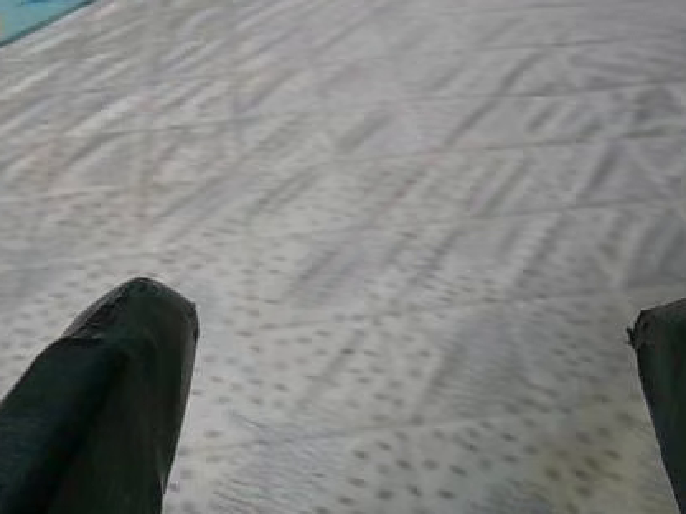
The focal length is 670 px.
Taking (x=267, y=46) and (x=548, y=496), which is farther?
(x=267, y=46)

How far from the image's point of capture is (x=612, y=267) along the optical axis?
1.844 feet

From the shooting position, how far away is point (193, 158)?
0.699 m

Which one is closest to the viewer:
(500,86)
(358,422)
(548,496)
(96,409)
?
(96,409)

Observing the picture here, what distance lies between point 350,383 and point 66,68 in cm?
60.0

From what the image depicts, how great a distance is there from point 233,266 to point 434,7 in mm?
513

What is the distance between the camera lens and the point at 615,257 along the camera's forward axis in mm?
570

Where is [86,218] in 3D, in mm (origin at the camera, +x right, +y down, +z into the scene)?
(-242, -36, 645)

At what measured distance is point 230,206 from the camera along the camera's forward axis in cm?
64.2

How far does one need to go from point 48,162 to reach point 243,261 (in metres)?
0.275

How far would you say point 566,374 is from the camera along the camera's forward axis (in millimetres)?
490

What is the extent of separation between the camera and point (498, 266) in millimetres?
569

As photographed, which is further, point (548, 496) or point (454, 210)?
point (454, 210)

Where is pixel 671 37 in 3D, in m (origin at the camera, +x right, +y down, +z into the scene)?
(0.403, -0.269, 0.823)

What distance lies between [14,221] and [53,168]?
81 mm

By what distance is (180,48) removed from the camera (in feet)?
2.848

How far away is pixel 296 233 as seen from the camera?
2.003ft

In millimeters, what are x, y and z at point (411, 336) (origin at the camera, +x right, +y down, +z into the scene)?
(53, 63, 521)

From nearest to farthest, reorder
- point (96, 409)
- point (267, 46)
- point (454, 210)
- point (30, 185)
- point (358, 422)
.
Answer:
1. point (96, 409)
2. point (358, 422)
3. point (454, 210)
4. point (30, 185)
5. point (267, 46)

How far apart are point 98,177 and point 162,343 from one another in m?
0.652

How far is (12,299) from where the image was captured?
576 millimetres

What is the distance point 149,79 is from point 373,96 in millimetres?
273

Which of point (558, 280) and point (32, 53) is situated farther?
point (32, 53)
